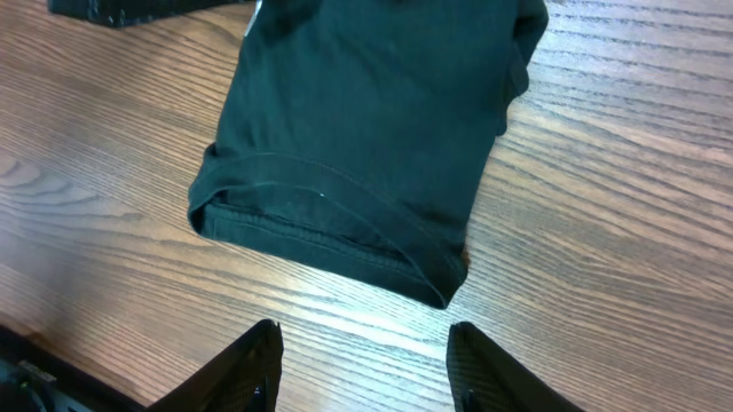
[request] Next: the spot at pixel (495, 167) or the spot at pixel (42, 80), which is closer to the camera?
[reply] the spot at pixel (495, 167)
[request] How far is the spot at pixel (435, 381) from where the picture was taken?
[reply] approx. 10.2 inches
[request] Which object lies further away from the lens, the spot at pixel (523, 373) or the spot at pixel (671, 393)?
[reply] the spot at pixel (671, 393)
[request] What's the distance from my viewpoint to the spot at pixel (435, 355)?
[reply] approx. 10.0 inches
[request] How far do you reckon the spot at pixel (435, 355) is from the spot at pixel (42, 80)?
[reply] approx. 14.9 inches
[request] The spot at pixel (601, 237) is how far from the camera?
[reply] approx. 8.1 inches
